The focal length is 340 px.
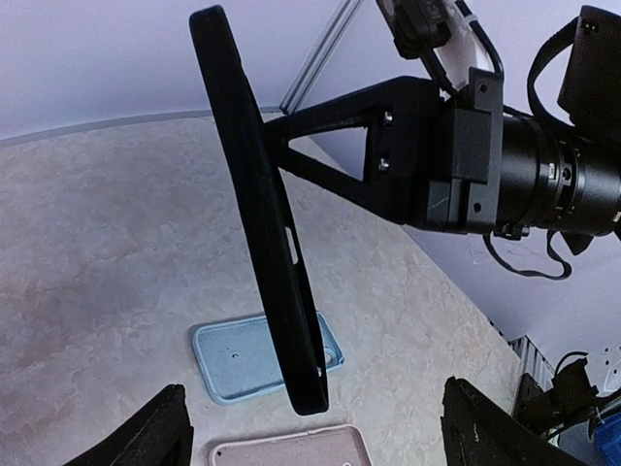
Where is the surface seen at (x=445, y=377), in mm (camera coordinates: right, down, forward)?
(183, 196, 416)

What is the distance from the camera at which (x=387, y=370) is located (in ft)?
1.243

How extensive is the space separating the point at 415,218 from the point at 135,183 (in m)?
0.359

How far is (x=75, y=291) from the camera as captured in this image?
0.257m

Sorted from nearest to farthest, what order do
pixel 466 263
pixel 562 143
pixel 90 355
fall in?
pixel 562 143 < pixel 90 355 < pixel 466 263

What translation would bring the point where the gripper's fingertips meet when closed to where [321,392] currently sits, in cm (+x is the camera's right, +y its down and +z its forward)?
(0.2, 0.1, 0.9)

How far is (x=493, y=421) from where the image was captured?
66 mm

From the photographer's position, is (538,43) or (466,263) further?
(466,263)

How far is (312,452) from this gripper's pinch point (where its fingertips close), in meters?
0.227

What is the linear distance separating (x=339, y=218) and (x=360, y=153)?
0.212 meters

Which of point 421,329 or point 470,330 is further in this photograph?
point 470,330

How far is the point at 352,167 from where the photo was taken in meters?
0.695

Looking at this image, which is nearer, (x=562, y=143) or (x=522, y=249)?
(x=562, y=143)

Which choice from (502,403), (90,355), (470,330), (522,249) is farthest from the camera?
(522,249)

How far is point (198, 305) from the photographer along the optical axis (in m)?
0.320

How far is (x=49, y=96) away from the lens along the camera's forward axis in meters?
0.338

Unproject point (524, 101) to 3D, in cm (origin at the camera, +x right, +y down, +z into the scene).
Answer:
(37.3, -23.1, 49.1)

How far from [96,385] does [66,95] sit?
0.378m

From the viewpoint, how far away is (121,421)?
0.690 ft

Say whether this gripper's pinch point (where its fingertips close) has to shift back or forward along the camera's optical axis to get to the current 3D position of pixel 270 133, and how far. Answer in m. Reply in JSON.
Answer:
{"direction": "forward", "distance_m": 0.056}

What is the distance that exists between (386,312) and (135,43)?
512mm

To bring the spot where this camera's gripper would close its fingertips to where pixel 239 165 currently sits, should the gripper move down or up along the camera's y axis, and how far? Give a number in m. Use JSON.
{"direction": "up", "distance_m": 0.070}

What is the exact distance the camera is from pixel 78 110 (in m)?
0.392

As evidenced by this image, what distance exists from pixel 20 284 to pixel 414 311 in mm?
488

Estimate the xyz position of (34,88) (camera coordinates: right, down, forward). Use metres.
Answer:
(-0.356, -0.185, 0.311)

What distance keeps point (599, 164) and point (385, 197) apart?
0.114 metres

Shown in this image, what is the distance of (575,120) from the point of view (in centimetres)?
13.5
